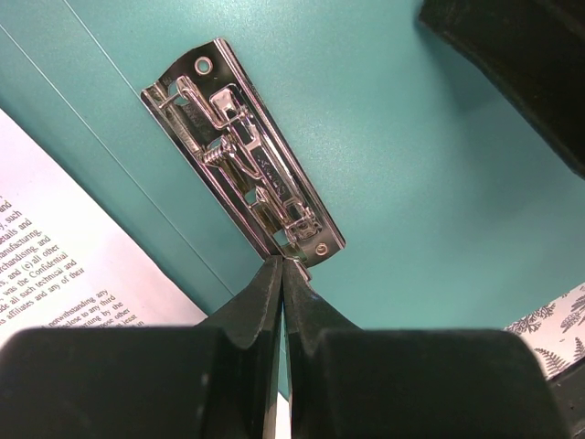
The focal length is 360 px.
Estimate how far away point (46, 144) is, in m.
0.124
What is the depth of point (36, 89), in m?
0.117
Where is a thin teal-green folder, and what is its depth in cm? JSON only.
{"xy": [458, 212], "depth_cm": 16.6}
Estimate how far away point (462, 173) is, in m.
0.158
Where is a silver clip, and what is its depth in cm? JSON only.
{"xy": [204, 101], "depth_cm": 12.5}
